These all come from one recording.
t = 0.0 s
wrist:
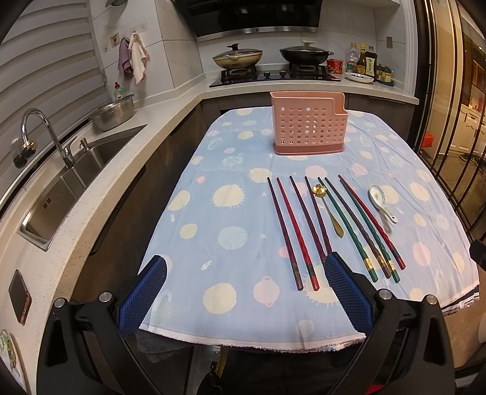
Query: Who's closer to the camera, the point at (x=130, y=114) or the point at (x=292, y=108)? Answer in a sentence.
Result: Of the point at (x=292, y=108) and the point at (x=130, y=114), the one nearer the lens is the point at (x=292, y=108).
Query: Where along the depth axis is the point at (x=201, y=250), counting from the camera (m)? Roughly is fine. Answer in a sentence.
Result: Looking through the camera, the point at (x=201, y=250) is about 0.29 m away.
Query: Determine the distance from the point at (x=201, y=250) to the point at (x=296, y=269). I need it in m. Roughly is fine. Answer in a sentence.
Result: The distance of the point at (x=201, y=250) from the point at (x=296, y=269) is about 0.15 m.
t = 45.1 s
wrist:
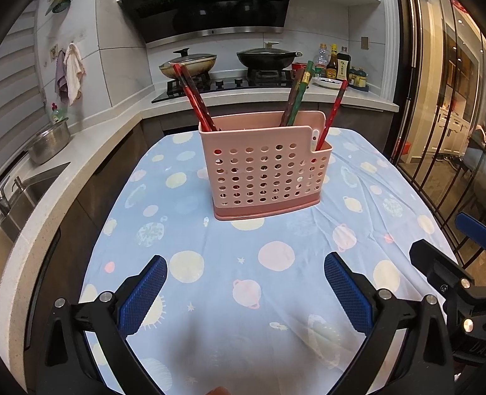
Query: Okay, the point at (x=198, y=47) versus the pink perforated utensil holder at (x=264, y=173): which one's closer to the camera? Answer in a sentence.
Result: Checking the point at (x=198, y=47) against the pink perforated utensil holder at (x=264, y=173), the one with less depth is the pink perforated utensil holder at (x=264, y=173).
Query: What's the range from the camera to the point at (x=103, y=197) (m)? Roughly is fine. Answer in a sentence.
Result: The range from the camera to the point at (x=103, y=197) is 0.47 m.
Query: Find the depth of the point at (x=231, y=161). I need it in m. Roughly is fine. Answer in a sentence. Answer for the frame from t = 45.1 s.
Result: Measured from the camera, the point at (x=231, y=161) is 0.24 m away.
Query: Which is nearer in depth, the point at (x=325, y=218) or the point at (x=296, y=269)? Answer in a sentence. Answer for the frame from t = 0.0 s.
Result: Comparing how far the point at (x=325, y=218) and the point at (x=296, y=269) are from the camera, the nearer is the point at (x=296, y=269).
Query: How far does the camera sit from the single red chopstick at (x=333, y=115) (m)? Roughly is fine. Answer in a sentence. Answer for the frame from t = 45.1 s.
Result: The distance from the camera to the single red chopstick at (x=333, y=115) is 0.26 m.
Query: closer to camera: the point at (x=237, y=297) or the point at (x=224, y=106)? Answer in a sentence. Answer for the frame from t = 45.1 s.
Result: Of the point at (x=237, y=297) and the point at (x=224, y=106), the camera is closer to the point at (x=237, y=297).
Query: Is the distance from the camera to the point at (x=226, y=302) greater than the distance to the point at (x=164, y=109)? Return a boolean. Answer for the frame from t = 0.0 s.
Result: false
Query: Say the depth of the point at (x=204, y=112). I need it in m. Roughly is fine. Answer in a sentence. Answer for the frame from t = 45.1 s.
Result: The distance from the camera to the point at (x=204, y=112) comes out to 0.24 m.
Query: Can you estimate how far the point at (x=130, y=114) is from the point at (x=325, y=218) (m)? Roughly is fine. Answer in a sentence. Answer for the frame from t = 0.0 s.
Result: Taking depth into account, the point at (x=325, y=218) and the point at (x=130, y=114) are 1.00 m apart.
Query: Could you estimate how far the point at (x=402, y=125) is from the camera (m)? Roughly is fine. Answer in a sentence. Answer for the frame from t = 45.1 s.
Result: The point at (x=402, y=125) appears at a camera distance of 0.77 m.
